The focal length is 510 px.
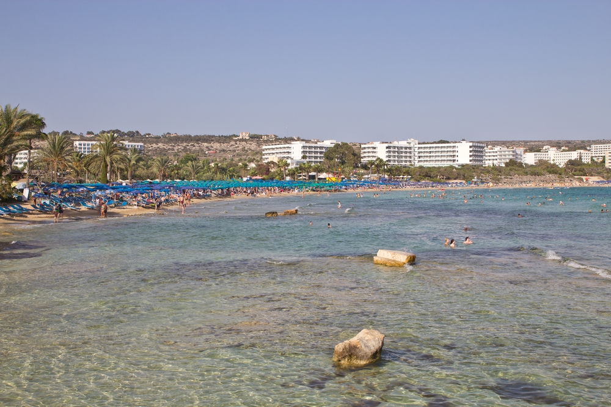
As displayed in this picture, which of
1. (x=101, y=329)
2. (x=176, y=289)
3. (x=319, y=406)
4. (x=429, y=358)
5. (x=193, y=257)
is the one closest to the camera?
(x=319, y=406)

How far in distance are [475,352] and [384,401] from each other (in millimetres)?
2764

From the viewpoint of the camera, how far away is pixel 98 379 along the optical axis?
26.5 feet

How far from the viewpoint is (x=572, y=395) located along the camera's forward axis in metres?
7.45

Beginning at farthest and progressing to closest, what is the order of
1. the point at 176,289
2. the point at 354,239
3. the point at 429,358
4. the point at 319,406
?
the point at 354,239 > the point at 176,289 > the point at 429,358 > the point at 319,406

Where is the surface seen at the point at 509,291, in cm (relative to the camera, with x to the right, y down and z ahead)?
(565, 245, 1407)

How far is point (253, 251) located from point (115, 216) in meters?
24.0

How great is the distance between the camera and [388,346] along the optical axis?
9.52 metres

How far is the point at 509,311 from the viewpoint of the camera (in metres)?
12.0

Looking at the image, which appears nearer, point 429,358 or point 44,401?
point 44,401

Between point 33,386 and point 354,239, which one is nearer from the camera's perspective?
point 33,386

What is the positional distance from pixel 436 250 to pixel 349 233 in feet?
26.9

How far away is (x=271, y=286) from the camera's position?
1484 centimetres

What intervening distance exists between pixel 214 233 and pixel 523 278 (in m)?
19.3

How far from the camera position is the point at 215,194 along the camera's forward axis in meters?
79.8

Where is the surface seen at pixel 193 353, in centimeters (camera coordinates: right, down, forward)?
(-202, 271, 918)

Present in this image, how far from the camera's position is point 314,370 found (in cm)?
838

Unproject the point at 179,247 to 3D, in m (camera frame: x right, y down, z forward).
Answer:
(-5.99, 2.08, 24.09)

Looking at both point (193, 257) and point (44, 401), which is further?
point (193, 257)

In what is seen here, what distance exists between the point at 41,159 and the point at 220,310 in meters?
58.6

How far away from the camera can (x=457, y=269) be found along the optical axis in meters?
17.8

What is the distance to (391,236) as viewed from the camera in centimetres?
2955

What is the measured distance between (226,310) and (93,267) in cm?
815
